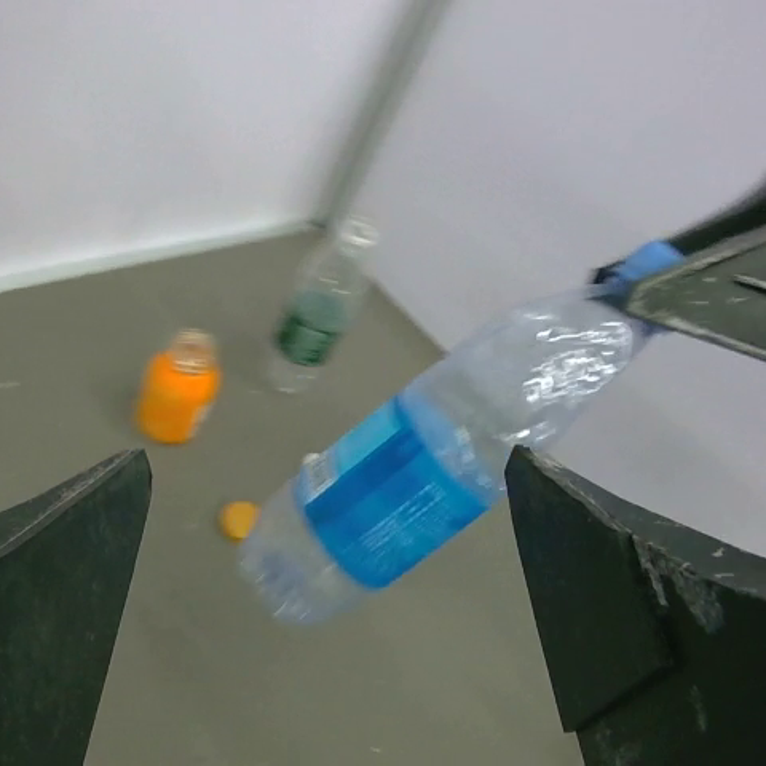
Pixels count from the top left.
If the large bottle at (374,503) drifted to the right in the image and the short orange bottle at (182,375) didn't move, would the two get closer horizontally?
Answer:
no
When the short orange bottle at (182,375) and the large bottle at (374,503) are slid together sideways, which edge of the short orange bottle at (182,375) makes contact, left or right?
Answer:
right
